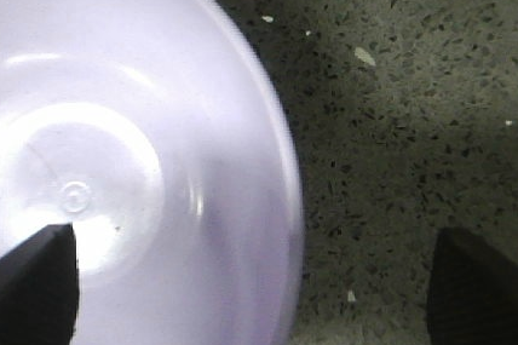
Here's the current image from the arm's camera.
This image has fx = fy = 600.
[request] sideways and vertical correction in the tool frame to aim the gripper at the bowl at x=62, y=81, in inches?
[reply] left 2.1 inches, then up 0.8 inches
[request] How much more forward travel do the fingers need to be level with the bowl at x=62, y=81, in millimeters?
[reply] 60 millimeters
